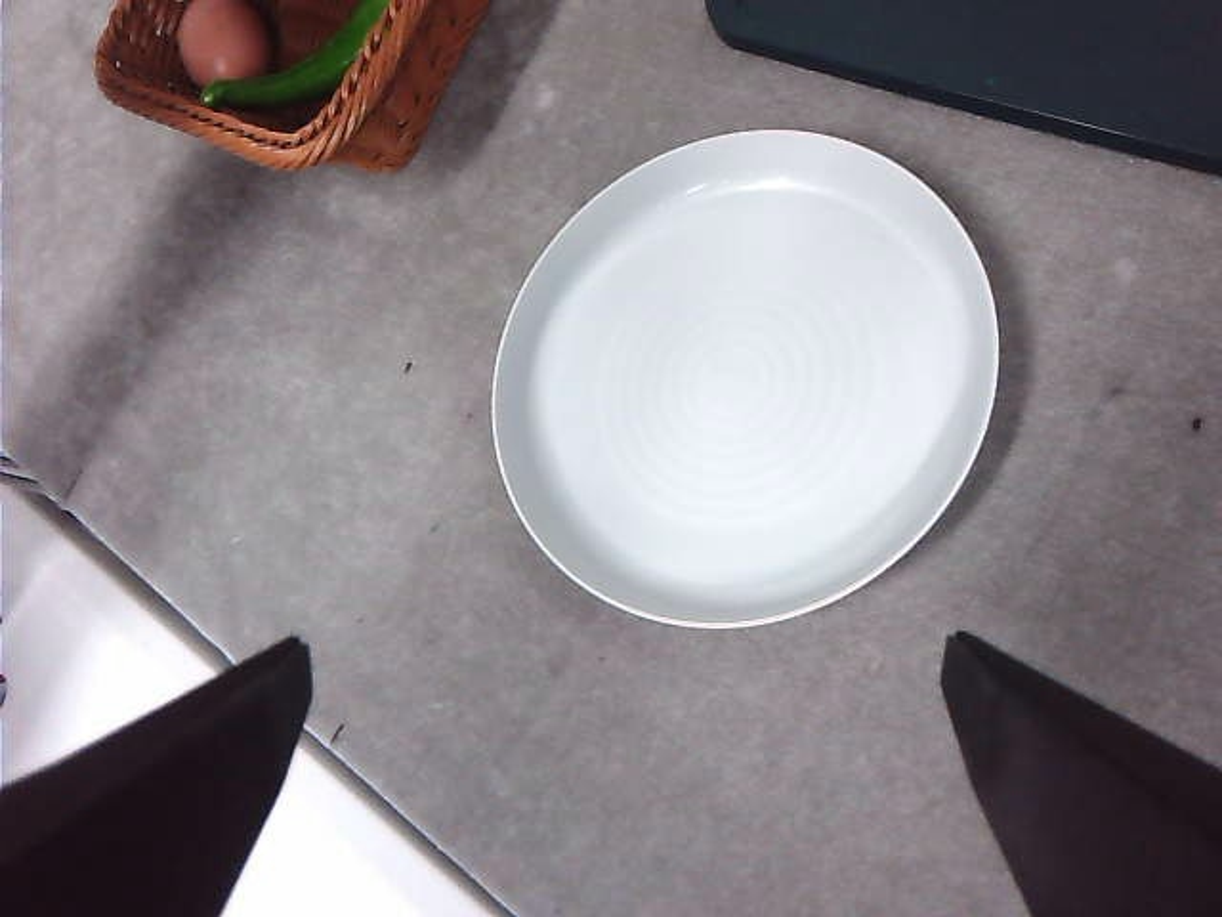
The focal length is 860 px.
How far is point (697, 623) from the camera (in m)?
0.290
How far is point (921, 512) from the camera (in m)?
0.274
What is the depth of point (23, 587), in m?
0.455
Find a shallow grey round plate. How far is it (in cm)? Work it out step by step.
Position in the image: (743, 373)
Edges: (558, 567), (933, 192)
Size in the image = √((933 − 558)² + (567 − 192)²) = 530 px
True size ≈ 18.6 cm
Depth = focal length × true size / size in the image = 860 × 18.6 / 530 = 30.2 cm
